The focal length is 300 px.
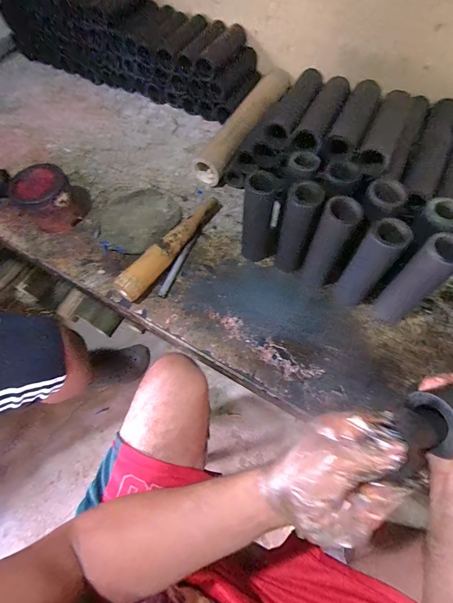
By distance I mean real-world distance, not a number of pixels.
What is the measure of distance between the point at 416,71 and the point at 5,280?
4.493 ft

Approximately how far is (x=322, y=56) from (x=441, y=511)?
0.90 m

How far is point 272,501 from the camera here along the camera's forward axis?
28.5cm

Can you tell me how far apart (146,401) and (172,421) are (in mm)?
47

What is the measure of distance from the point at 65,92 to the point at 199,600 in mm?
1243

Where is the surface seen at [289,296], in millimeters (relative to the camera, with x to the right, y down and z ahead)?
(119, -9, 572)

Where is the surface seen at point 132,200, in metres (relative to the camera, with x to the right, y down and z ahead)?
(-0.210, -0.225, 0.667)

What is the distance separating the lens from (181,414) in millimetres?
438

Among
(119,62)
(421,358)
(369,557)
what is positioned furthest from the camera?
(119,62)

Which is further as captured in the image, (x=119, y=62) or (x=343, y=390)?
(x=119, y=62)

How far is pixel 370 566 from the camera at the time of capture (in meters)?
0.43

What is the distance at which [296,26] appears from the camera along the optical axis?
2.309 feet

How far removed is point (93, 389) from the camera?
3.354ft

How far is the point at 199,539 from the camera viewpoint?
0.28 metres

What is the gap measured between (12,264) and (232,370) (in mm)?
1019

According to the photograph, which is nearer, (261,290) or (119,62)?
(261,290)

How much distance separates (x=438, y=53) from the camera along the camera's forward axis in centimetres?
61.1

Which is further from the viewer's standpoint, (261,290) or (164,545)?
(261,290)

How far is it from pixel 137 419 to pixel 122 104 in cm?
87.0

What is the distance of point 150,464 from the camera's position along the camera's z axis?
1.406 ft

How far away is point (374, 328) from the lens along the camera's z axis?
53.8cm

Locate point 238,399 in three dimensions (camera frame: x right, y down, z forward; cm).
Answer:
(4.1, 33.3, 101.9)

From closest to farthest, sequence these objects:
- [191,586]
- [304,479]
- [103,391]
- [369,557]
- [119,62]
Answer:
[304,479] → [191,586] → [369,557] → [119,62] → [103,391]
